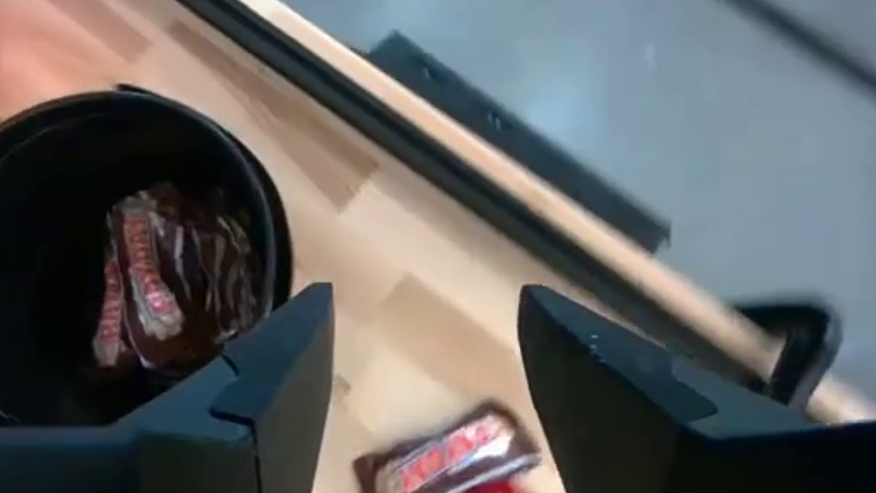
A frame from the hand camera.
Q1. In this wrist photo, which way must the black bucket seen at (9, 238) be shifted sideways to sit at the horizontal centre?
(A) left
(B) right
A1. B

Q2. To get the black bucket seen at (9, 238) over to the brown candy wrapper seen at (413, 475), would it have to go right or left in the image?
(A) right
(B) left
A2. A

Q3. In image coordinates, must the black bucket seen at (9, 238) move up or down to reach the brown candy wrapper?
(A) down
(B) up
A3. A

